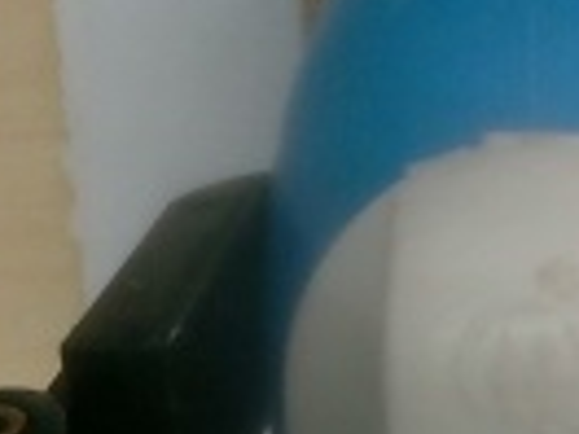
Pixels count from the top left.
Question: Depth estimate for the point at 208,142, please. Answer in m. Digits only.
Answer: 0.365

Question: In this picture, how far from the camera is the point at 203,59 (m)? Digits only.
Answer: 0.364

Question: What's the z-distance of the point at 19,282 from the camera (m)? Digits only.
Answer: 0.401

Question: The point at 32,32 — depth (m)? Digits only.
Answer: 0.392

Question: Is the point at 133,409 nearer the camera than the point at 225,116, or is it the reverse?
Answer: point at 133,409

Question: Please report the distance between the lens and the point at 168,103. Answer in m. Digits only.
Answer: 0.369

